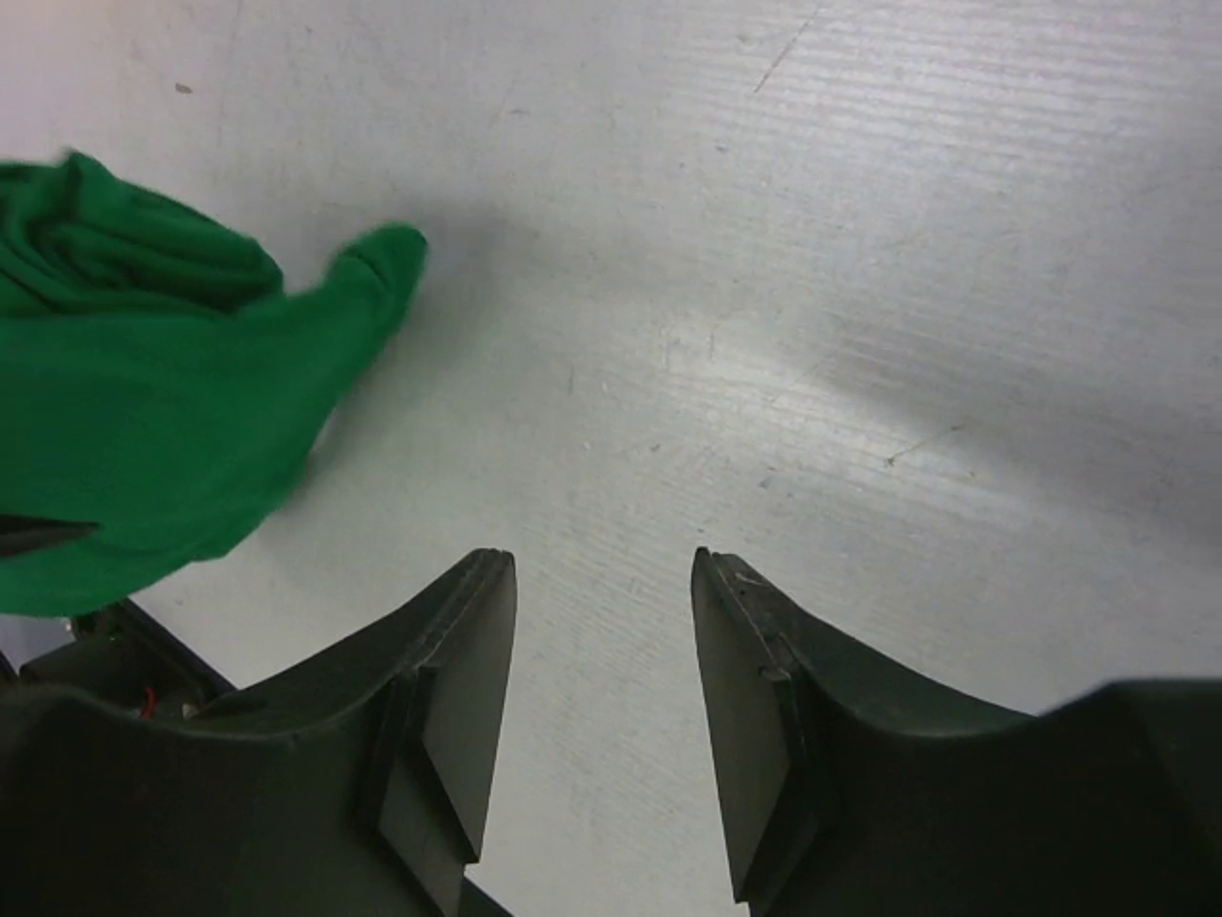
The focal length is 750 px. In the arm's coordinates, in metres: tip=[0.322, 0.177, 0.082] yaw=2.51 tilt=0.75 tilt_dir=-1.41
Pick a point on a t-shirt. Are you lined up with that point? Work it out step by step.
T-shirt: at (153, 421)
Going straight down, the gripper lands at: (755, 437)
Offset right in the picture ≈ -0.146 m
Offset up in the picture ≈ 0.002 m
Picture right, in the arm's axes = (cos(yaw), sin(yaw)) = (cos(2.51), sin(2.51)) = (-0.807, 0.590)
Picture up, in the arm's axes = (-sin(yaw), cos(yaw)) = (-0.590, -0.807)
Move = offset right × picture right + offset up × picture up = -0.146 × (-0.807, 0.590) + 0.002 × (-0.590, -0.807) = (0.117, -0.088) m
Goal = tip + move = (0.322, 0.177) + (0.117, -0.088) = (0.439, 0.089) m
Distance to move = √(0.117² + (-0.088)²) = 0.146 m
Lined up (within 0.02 m)? 0.146 ≥ 0.02, so no
